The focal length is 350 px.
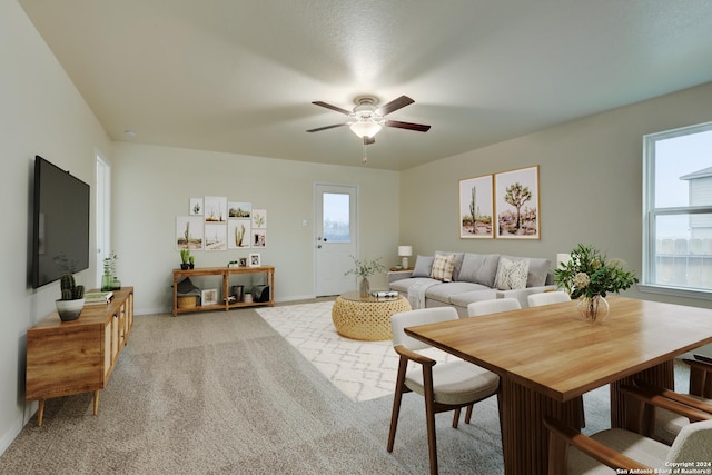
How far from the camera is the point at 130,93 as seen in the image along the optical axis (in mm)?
3402

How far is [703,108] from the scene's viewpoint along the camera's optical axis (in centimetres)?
321

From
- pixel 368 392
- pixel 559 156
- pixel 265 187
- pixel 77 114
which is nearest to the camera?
pixel 368 392

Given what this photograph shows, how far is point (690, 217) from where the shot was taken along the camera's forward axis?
11.2 ft

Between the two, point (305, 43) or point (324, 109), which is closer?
point (305, 43)

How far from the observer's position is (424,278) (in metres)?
5.64

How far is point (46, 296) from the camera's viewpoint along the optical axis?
8.54 ft

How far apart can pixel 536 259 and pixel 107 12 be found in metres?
4.74

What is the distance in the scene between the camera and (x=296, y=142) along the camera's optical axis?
5.16 m

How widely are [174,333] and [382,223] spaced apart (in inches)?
170

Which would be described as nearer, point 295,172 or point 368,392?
point 368,392

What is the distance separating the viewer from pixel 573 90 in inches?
130

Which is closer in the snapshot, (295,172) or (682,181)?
(682,181)

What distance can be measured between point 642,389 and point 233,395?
2.44 meters

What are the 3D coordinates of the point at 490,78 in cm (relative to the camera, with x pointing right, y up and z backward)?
(117, 138, -305)

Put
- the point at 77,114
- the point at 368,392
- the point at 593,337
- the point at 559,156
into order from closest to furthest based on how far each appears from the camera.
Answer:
the point at 593,337
the point at 368,392
the point at 77,114
the point at 559,156

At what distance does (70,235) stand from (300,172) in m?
3.97

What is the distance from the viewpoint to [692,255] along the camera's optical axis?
11.1 feet

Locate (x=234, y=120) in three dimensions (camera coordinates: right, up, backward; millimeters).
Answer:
(-1442, 1383, -4152)

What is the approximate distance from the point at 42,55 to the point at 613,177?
530cm

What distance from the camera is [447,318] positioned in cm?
208

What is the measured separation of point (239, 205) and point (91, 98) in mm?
2635

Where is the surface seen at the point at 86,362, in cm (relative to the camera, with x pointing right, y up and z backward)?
(-176, -81, -229)
